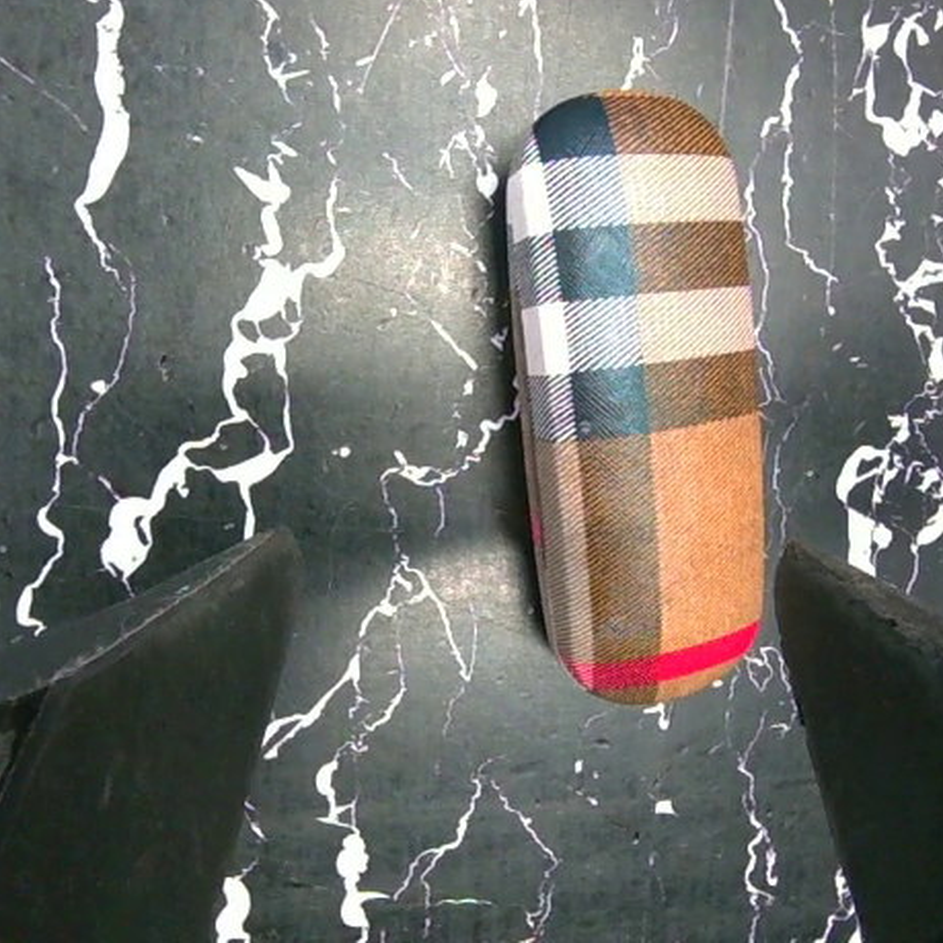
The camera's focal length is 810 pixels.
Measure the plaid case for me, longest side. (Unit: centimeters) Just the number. 15.5
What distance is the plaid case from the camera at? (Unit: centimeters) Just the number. 19.1
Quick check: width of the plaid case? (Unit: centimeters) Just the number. 6.1
